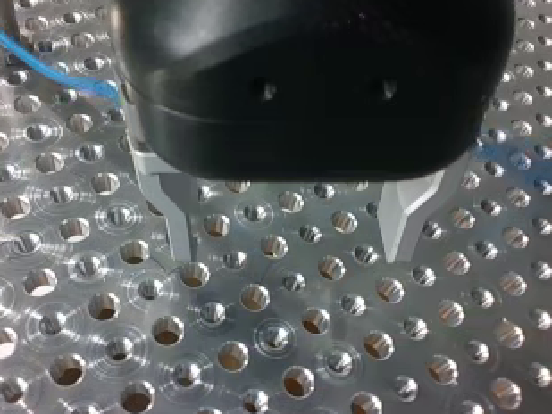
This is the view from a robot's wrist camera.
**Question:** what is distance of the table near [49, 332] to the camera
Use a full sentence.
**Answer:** In this image, the depth of the table near [49, 332] is roughly 14.9 cm.

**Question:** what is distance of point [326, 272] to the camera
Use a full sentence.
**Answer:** In this image, the depth of point [326, 272] is roughly 18.1 cm.

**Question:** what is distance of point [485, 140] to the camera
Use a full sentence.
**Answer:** In this image, the depth of point [485, 140] is roughly 22.8 cm.

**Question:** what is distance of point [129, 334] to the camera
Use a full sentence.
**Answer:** In this image, the depth of point [129, 334] is roughly 15.3 cm.

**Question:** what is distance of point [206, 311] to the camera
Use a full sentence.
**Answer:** In this image, the depth of point [206, 311] is roughly 16.2 cm.

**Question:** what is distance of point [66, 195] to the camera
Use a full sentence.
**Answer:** In this image, the depth of point [66, 195] is roughly 17.6 cm.

